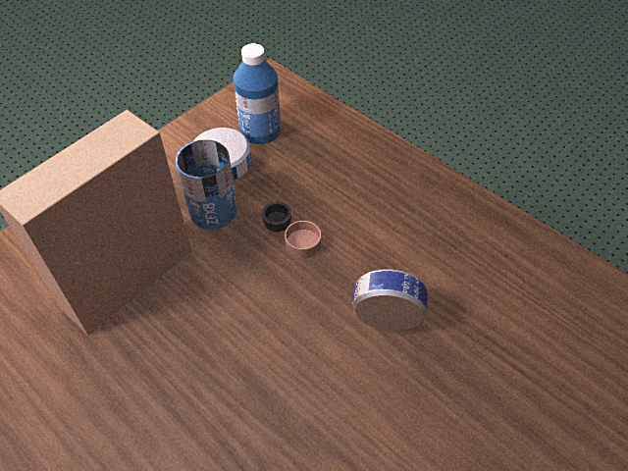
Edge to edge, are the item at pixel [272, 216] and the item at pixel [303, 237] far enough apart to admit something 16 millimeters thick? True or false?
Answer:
False.
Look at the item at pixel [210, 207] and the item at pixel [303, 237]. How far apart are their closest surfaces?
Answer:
80 millimeters.
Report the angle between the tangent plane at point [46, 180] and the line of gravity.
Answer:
90°.
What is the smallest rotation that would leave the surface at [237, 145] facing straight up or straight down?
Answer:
0°.
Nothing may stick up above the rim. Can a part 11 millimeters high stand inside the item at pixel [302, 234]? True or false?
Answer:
True.
